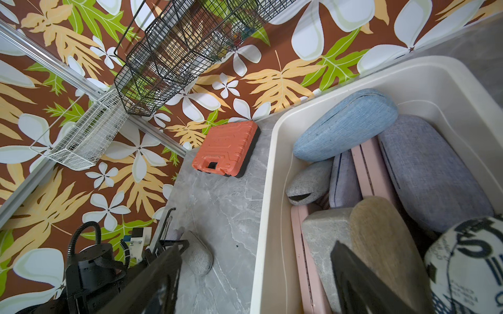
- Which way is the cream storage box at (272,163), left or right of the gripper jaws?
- Right, as far as I can tell.
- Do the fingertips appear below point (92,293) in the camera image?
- No.
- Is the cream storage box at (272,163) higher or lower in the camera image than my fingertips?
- In the camera image, the cream storage box at (272,163) appears higher than the fingertips.
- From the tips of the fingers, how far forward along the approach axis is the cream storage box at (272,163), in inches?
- I'd say 7.1 in.
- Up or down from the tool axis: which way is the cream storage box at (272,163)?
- Shift down.
